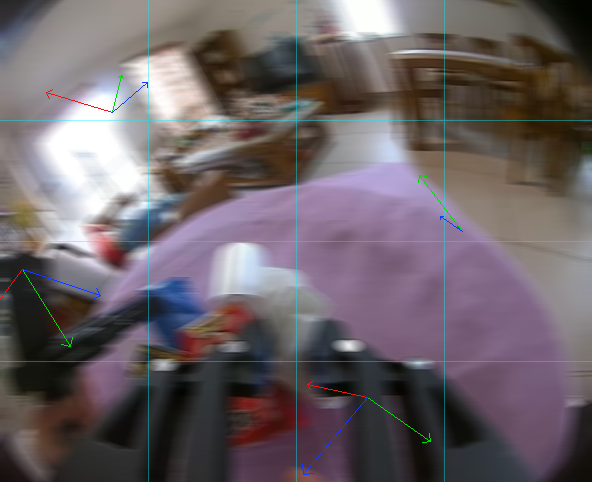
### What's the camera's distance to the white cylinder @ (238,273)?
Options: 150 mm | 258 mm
150 mm

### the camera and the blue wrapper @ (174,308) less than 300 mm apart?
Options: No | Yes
Yes

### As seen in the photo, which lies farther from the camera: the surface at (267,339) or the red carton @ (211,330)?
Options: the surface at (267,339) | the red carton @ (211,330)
the red carton @ (211,330)

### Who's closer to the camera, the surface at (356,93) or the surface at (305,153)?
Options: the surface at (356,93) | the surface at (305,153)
the surface at (305,153)

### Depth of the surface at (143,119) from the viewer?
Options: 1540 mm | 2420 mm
2420 mm

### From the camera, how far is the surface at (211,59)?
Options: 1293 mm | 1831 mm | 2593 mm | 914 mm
2593 mm

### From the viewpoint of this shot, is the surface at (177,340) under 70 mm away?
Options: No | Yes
No

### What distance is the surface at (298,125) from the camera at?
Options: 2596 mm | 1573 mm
1573 mm

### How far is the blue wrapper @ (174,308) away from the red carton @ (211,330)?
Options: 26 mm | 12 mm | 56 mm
56 mm

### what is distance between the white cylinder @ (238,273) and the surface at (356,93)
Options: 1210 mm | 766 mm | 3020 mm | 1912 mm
3020 mm

